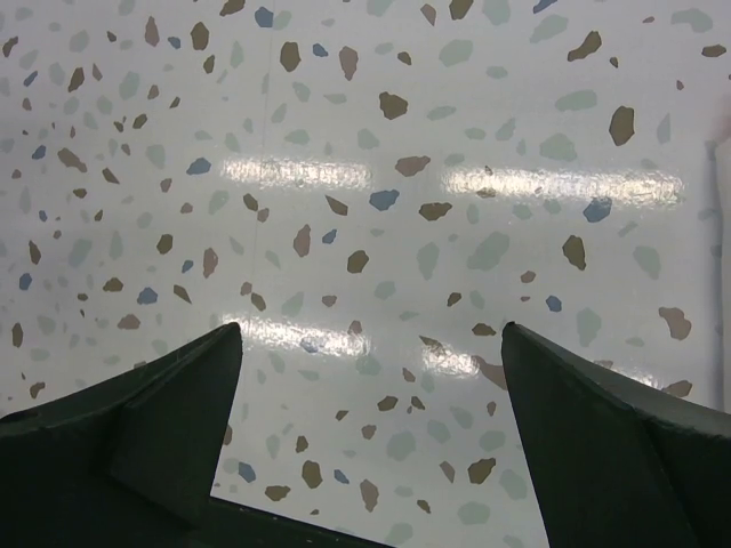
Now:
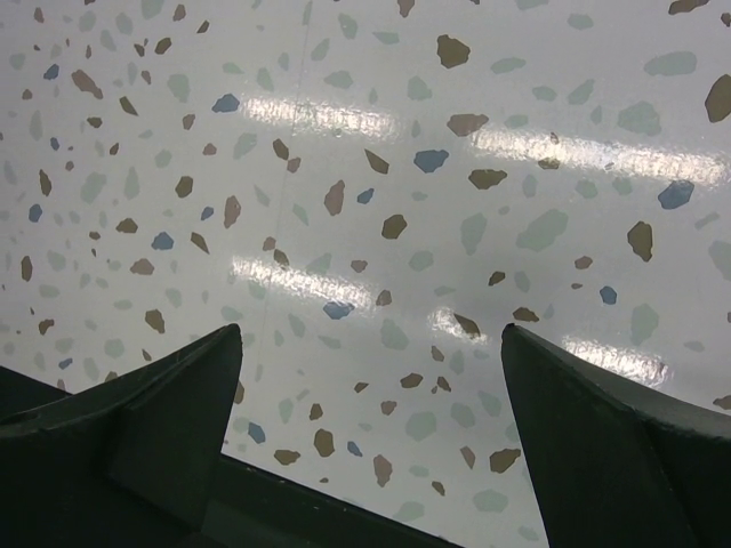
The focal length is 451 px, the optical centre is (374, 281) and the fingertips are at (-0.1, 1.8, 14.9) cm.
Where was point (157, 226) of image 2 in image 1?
[141, 282]
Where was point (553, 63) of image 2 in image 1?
[479, 108]
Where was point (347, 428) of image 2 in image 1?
[332, 457]
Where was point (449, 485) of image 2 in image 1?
[433, 502]
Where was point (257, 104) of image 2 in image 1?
[226, 164]
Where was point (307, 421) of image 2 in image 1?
[294, 454]
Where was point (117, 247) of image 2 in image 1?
[104, 305]
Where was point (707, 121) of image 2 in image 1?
[613, 145]
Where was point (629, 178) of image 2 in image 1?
[557, 199]
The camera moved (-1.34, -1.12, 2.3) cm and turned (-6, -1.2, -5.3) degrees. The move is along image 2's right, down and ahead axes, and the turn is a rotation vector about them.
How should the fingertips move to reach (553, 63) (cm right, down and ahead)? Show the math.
Same point in image 1: (479, 108)
Lens distortion: small
Without the rotation = (479, 108) rotated by (6, 1.2, 5.3) degrees = (513, 62)
Parallax in x = 513 - 553 = -40 px
Pixels from centre = 513 - 374 = 139 px
Depth = (focal length × move right - pixels from centre × move ahead) / parallax = (451 × (-1.34) - 139 × 2.3) / (-40) = (-604.34 - 319.7) / (-40) = -924.04 / (-40) = 23.1 cm
Right of the camera ≈ 9.3 cm
Down from the camera ≈ -11.3 cm
From the fingertips = (right, down, depth) - fingertips = (9.3, -11.3, 23.1) - (-0.1, 1.8, 14.9) = (9.4, -13.1, 8.2) cm
Would the fingertips close on that exact spot? no
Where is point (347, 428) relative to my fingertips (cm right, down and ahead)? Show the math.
Same point in image 1: (332, 457)
Lens distortion: small
Without the rotation = (332, 457) rotated by (6, 1.2, 5.3) degrees = (329, 400)
Parallax in y = 400 - 428 = -28 px
Pixels from centre = 400 - 281 = 119 px
Depth = (focal length × move down - pixels from centre × move ahead) / parallax = (451 × (-1.12) - 119 × 2.3) / (-28) = (-505.12 - 273.7) / (-28) = -778.82 / (-28) = 27.8 cm
Right of the camera = (x - centre x) × depth / focal length = (347 - 374) × 27.8 / 451 = -1.7 cm
Down from the camera = (y - centre y) × depth / focal length = (428 - 281) × 27.8 / 451 = 9.1 cm
From the fingertips = (right, down, depth) - fingertips = (-1.7, 9.1, 27.8) - (-0.1, 1.8, 14.9) = (-1.6, 7.3, 12.9) cm
Would the fingertips close on that exact spot? no
